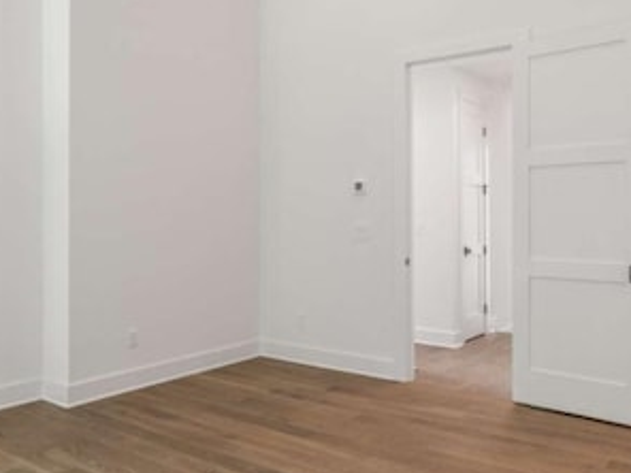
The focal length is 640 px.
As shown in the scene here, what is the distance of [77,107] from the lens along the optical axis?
4.21 metres

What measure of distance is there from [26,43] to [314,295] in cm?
297

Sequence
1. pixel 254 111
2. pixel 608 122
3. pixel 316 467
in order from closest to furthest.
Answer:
pixel 316 467 → pixel 608 122 → pixel 254 111

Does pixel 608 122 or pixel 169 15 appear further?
pixel 169 15

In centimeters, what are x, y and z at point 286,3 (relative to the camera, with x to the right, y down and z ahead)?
(-27, -207, 567)

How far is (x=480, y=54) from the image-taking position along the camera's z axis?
186 inches

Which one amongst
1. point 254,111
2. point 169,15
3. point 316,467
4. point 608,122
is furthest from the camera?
point 254,111

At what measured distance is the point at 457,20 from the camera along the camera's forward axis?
4.79 metres

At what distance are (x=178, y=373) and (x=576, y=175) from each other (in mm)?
3204

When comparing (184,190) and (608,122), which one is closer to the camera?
(608,122)

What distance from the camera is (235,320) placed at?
5588mm

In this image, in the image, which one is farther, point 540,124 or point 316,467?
point 540,124

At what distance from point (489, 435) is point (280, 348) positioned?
90.6 inches

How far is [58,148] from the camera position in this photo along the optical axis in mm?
4219

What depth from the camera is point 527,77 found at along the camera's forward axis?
4.38 metres

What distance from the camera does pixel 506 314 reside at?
7.52 meters

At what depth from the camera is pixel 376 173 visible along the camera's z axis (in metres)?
5.15

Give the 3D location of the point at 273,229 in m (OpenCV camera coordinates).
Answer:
(-0.39, -0.07, 5.77)

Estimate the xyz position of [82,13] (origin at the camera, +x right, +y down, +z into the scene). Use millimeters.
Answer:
(-1601, -1518, 4238)

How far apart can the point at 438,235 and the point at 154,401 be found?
3.55 meters

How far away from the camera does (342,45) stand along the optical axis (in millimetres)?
5341

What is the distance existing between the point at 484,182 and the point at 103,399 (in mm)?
4959

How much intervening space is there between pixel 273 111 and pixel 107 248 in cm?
210
